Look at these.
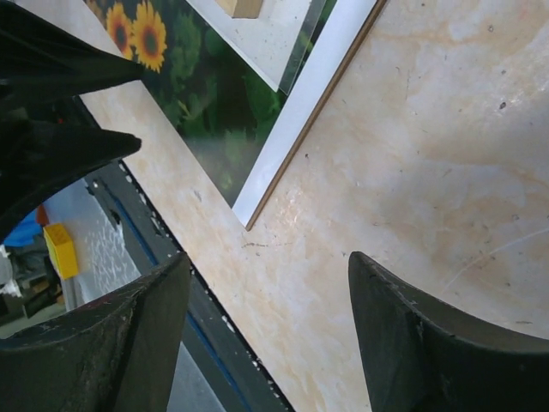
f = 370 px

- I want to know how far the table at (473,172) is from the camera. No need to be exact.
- roughly 131 mm
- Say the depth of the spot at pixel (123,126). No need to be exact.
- roughly 369 mm
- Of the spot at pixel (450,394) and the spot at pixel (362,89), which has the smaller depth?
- the spot at pixel (450,394)
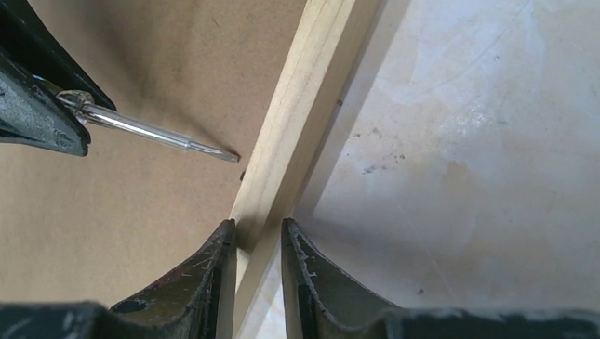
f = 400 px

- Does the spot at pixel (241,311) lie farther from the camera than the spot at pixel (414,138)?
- yes
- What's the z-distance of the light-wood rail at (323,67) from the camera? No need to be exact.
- roughly 124 mm
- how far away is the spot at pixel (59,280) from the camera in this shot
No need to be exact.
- roughly 252 mm
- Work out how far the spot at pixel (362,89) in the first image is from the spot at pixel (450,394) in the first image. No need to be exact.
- roughly 122 mm
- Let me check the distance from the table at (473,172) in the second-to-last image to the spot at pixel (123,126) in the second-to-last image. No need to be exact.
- roughly 332 mm
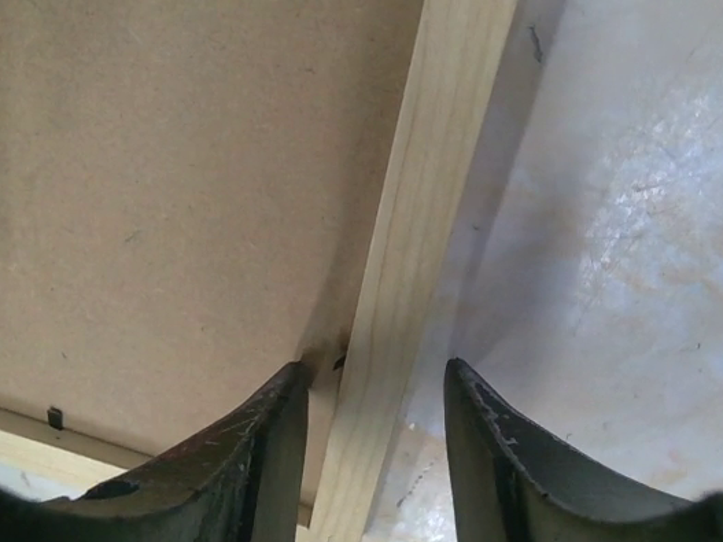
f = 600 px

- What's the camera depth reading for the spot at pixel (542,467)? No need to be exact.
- roughly 78 mm
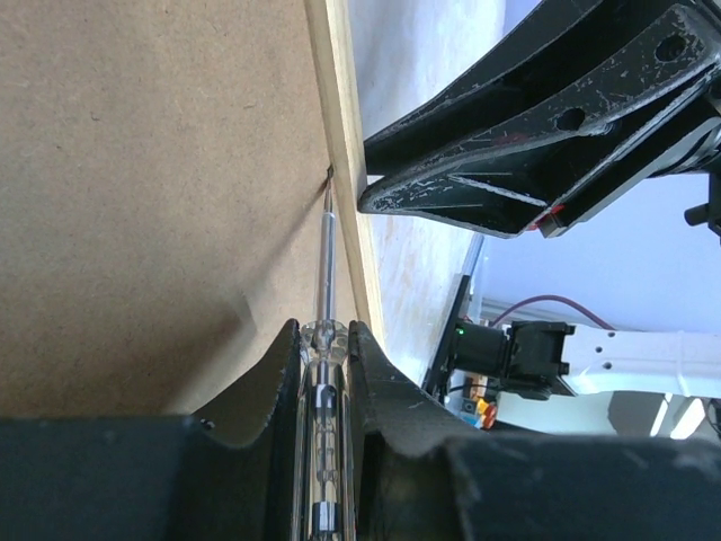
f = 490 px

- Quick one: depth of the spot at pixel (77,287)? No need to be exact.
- roughly 87 mm
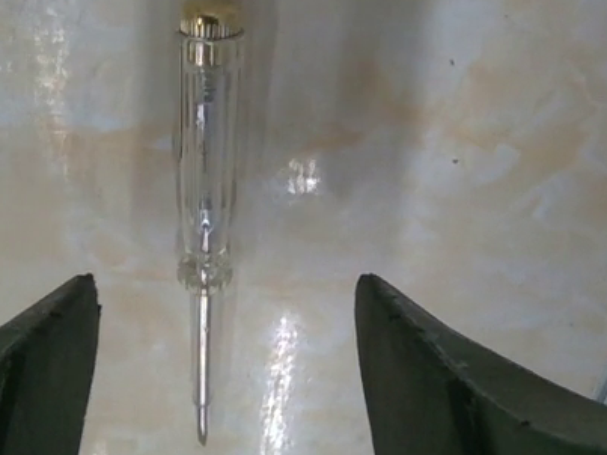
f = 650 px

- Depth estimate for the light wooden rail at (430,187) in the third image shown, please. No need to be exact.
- roughly 119 mm
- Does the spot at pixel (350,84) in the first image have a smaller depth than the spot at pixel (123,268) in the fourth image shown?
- no
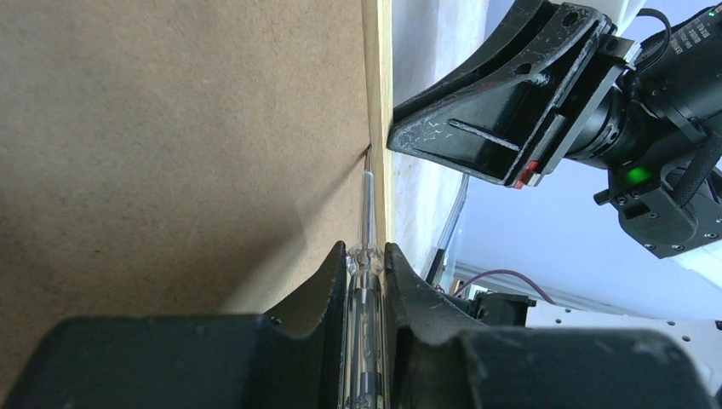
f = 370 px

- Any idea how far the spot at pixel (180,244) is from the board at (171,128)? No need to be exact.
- roughly 33 mm
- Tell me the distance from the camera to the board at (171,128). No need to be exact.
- roughly 91 mm
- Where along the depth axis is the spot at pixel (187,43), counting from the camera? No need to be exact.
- roughly 90 mm
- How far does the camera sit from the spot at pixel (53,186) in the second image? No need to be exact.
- roughly 240 mm
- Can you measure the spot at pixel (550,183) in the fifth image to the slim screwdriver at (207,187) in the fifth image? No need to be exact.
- roughly 90 mm
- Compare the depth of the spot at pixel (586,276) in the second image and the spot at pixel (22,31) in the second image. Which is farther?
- the spot at pixel (22,31) in the second image
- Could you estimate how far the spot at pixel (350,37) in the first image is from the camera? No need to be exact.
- roughly 149 mm
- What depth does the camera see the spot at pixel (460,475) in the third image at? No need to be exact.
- roughly 105 mm
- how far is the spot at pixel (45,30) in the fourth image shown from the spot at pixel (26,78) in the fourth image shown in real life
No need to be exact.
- roughly 9 mm
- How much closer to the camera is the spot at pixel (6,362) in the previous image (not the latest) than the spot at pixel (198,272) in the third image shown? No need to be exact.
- 56 mm
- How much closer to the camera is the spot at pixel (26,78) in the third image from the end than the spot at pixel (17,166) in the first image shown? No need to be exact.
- 174 mm
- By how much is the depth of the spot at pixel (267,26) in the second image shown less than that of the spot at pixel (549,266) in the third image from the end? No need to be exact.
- 753 mm
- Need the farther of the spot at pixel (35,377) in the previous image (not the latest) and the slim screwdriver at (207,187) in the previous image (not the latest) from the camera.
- the slim screwdriver at (207,187) in the previous image (not the latest)
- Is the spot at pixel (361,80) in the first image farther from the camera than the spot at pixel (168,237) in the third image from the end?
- yes
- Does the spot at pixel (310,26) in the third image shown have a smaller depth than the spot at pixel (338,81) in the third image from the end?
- yes
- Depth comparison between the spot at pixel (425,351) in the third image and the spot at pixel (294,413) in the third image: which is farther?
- the spot at pixel (425,351) in the third image
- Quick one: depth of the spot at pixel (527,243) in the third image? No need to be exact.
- roughly 127 mm
